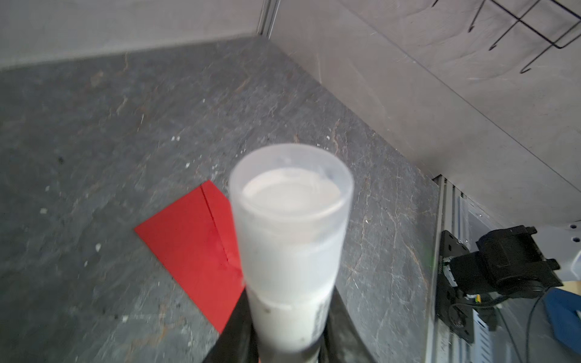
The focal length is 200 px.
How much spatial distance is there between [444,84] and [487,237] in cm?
36.7

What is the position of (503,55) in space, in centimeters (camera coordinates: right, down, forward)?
(46.6, -23.7, 44.1)

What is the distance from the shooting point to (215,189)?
313mm

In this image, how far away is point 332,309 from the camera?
0.07 meters

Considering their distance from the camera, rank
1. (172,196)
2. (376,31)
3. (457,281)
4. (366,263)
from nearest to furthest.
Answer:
(172,196), (366,263), (457,281), (376,31)

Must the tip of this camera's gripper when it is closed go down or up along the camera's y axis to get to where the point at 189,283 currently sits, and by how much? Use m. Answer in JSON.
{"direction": "down", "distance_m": 0.072}

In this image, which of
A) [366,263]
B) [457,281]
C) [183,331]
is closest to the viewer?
[183,331]

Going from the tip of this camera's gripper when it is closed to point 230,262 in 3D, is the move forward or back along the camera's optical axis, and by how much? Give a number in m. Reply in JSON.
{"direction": "forward", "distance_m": 0.171}

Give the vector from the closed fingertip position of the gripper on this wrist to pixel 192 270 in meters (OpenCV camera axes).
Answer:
(-0.118, 0.061, 0.152)

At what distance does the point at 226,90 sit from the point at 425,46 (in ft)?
1.64

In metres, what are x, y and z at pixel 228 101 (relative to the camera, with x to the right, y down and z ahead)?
(-0.131, -0.141, 0.432)

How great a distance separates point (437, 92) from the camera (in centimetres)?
53.6

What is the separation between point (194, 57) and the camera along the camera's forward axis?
46.4 centimetres

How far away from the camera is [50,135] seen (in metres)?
0.26

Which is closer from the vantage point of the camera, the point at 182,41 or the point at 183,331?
the point at 183,331

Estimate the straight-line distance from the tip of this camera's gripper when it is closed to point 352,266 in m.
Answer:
0.28

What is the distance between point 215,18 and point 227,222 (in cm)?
52.2

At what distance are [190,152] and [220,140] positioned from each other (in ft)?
0.19

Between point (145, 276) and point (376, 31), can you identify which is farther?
point (376, 31)

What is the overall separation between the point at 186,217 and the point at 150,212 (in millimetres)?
44

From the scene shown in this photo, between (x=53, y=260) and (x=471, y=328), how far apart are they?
0.60 meters

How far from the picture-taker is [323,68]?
0.67 m

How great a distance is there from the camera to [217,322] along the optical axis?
22.9cm

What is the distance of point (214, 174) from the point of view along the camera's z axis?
1.071 ft

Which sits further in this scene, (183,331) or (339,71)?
(339,71)

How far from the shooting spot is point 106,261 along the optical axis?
22.0 centimetres

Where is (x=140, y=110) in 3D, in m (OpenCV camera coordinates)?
(-0.249, -0.095, 0.336)
